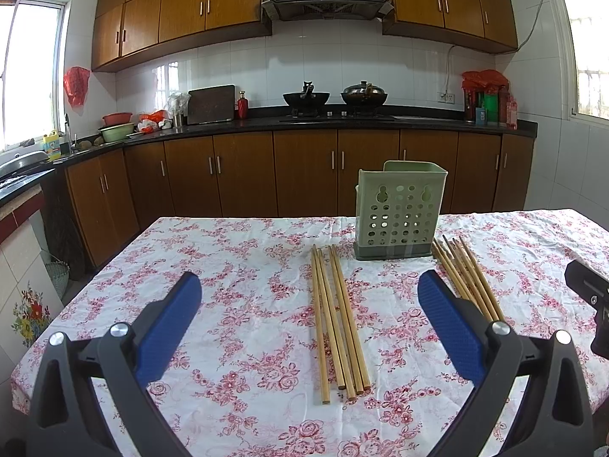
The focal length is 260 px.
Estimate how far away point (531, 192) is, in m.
1.49
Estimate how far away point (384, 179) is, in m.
0.34
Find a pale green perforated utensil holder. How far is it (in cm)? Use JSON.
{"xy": [398, 201], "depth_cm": 35.9}
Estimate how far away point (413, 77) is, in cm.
183.7
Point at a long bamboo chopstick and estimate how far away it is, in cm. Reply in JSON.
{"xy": [316, 286], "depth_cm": 33.1}
